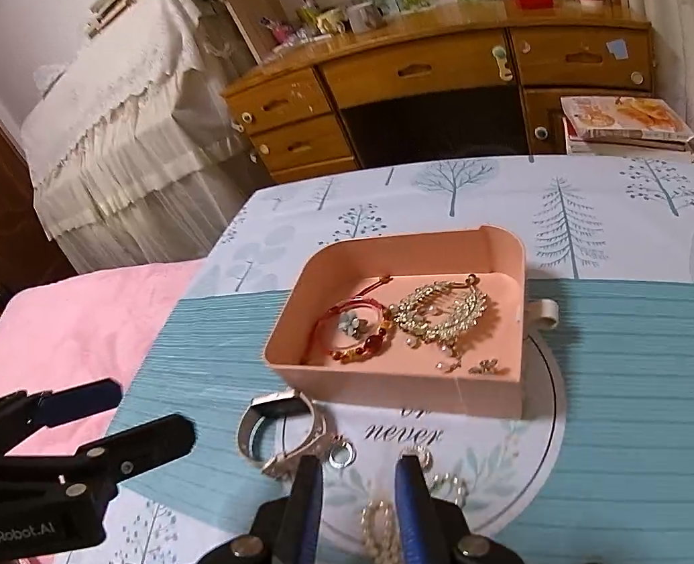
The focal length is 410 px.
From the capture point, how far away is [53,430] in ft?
2.128

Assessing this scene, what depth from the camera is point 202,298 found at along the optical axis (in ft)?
1.516

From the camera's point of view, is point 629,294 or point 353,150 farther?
point 353,150

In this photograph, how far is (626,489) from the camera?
0.551 ft

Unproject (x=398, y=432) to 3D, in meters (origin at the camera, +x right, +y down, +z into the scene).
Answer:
(0.034, 0.098, 0.253)

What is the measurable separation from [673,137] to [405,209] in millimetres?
580

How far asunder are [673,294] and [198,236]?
157.9cm

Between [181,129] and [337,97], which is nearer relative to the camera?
[337,97]

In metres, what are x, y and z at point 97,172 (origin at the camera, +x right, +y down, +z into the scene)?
(-1.034, -0.511, 1.459)

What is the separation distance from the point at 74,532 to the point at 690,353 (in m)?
0.344

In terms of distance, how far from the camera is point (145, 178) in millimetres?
1386

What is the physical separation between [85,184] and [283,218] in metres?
1.539

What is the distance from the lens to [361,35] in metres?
1.041

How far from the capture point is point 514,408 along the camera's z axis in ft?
0.715

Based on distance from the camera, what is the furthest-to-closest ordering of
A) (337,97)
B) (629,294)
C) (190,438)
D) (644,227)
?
(337,97) → (644,227) → (629,294) → (190,438)

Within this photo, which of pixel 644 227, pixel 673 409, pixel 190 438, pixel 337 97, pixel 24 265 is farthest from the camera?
pixel 24 265

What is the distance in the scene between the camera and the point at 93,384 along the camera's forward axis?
0.204m

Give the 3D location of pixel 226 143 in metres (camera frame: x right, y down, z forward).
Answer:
(-0.406, -0.489, 1.316)

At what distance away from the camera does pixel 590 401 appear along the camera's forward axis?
8.48 inches

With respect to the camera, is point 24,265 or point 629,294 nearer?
point 629,294

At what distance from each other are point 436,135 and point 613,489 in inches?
51.37

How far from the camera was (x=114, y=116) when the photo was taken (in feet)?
4.337

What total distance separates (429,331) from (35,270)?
3453 mm
